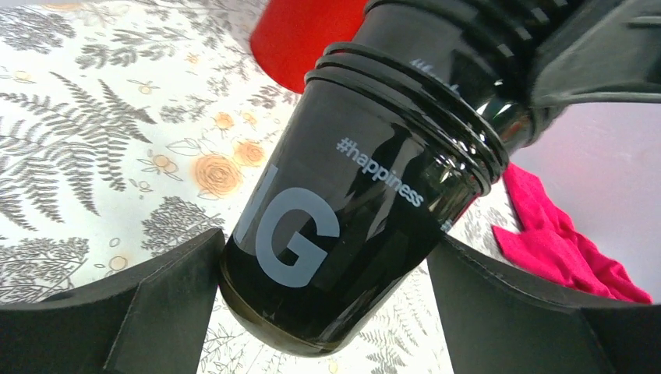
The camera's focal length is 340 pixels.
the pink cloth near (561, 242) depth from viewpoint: 527 mm.
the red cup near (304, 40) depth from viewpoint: 330 mm.
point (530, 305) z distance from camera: 73 mm.
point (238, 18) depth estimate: 381 mm.
